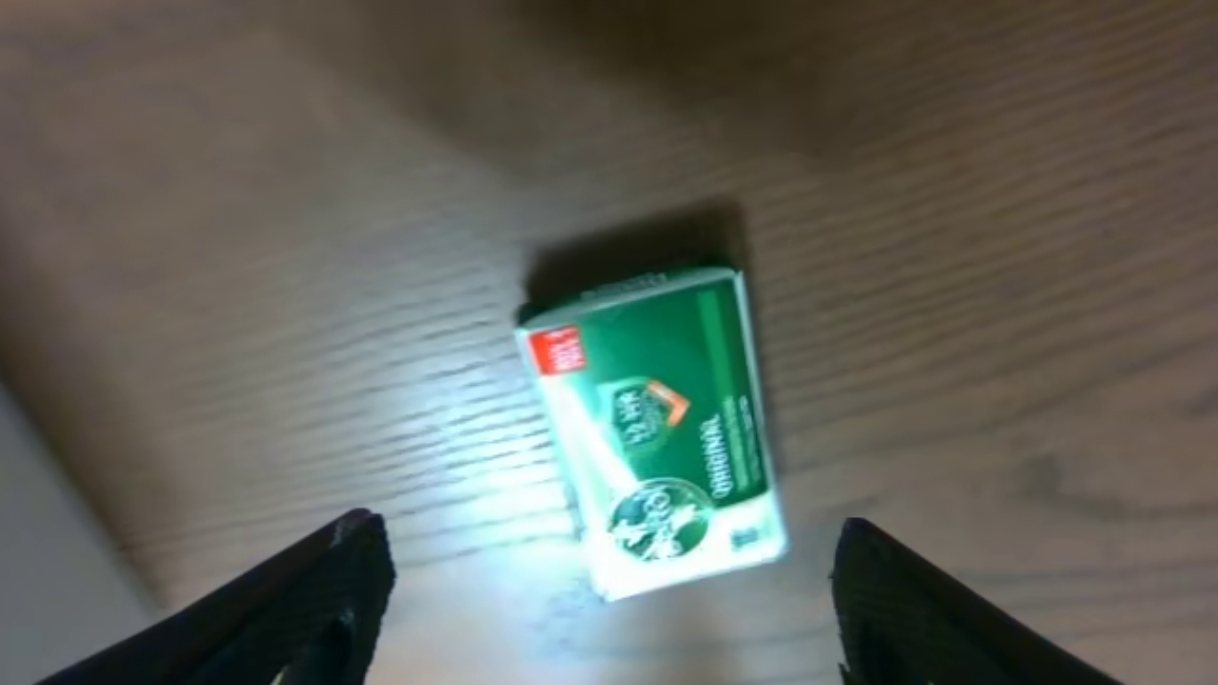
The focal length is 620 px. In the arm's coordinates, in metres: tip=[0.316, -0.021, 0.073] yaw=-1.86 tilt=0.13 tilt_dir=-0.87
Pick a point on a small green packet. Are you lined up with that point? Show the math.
Small green packet: at (655, 438)
Spot straight below the gripper: (587, 403)
Offset right in the picture ≈ 0.016 m
Offset up in the picture ≈ -0.010 m
Picture right, in the arm's axes = (cos(yaw), sin(yaw)) = (cos(-1.86), sin(-1.86)) = (-0.285, -0.958)
Picture up, in the arm's axes = (-sin(yaw), cos(yaw)) = (0.958, -0.285)
Move = offset right × picture right + offset up × picture up = 0.016 × (-0.285, -0.958) + (-0.010) × (0.958, -0.285) = (-0.014, -0.012) m
Goal = tip + move = (0.316, -0.021) + (-0.014, -0.012) = (0.302, -0.033) m
Distance to move = √((-0.014)² + (-0.012)²) = 0.018 m
Lined up (within 0.02 m)? 0.018 < 0.02, so yes
